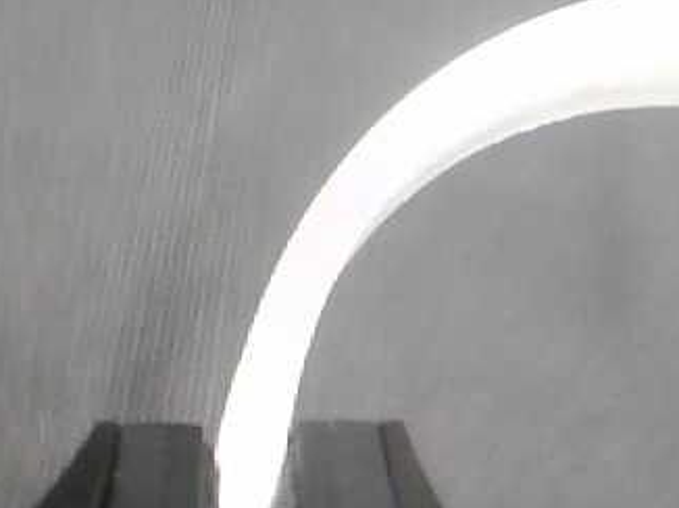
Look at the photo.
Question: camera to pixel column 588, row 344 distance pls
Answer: 285 millimeters

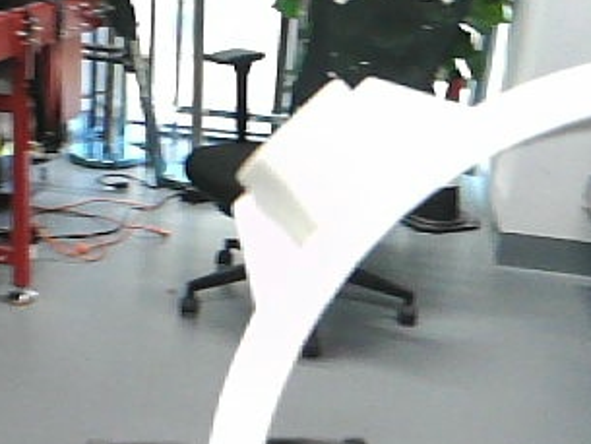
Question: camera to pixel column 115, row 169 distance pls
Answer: 3877 millimeters

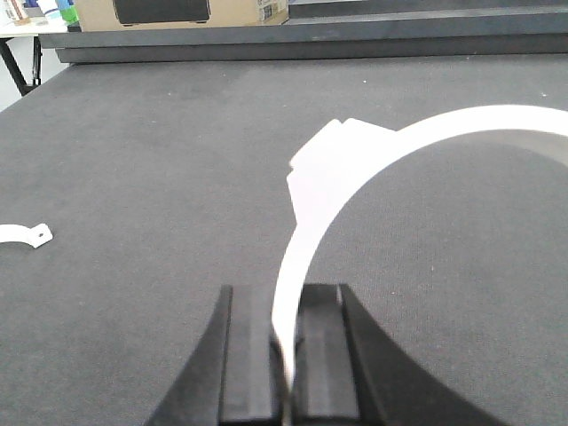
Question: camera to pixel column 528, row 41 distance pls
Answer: 816 millimeters

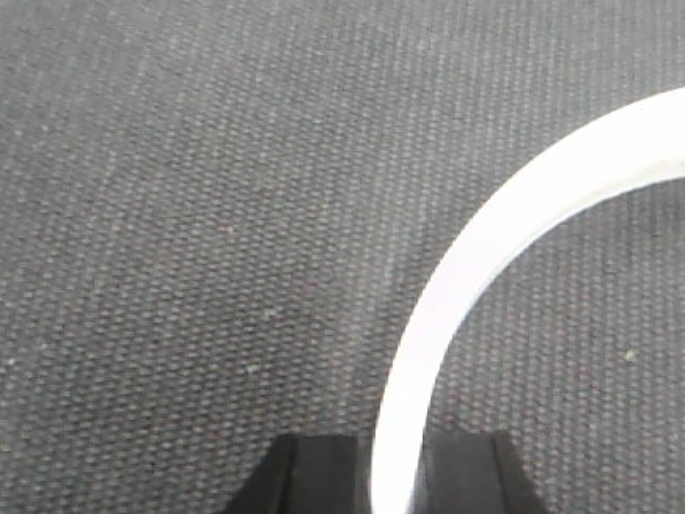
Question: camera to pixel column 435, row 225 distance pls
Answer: 153 millimeters

